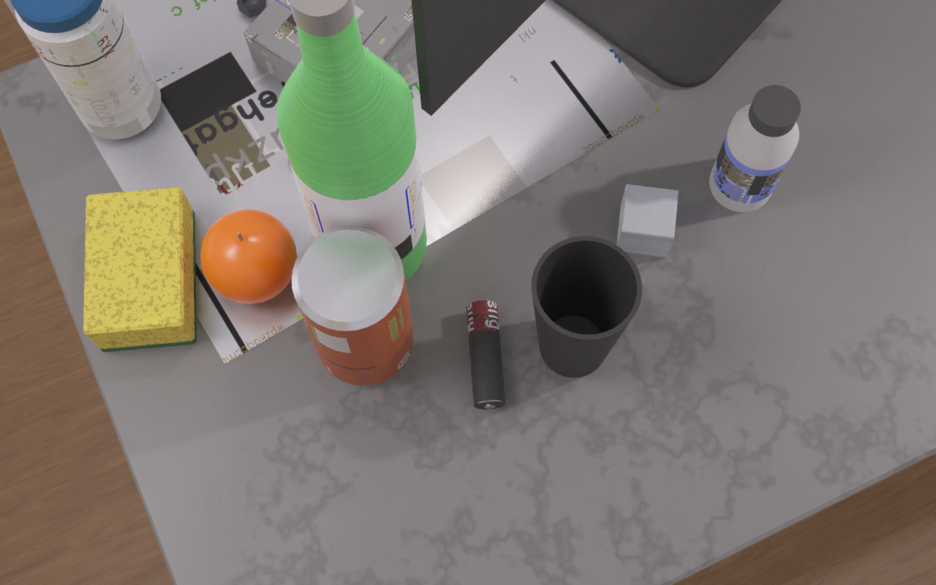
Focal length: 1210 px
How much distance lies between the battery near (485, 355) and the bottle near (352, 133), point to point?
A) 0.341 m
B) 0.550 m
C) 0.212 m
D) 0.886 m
C) 0.212 m

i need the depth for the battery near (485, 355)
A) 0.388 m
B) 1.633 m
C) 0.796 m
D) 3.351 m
C) 0.796 m

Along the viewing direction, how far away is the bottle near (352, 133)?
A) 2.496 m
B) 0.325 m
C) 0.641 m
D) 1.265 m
C) 0.641 m

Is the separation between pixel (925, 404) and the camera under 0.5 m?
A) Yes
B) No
B) No

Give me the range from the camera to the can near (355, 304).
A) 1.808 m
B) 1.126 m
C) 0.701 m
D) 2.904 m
C) 0.701 m

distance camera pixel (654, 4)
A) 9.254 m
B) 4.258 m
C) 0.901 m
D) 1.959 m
C) 0.901 m

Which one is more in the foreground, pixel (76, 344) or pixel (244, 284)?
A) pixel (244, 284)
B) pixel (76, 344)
A) pixel (244, 284)

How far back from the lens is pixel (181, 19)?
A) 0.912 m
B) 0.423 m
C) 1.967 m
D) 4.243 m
A) 0.912 m

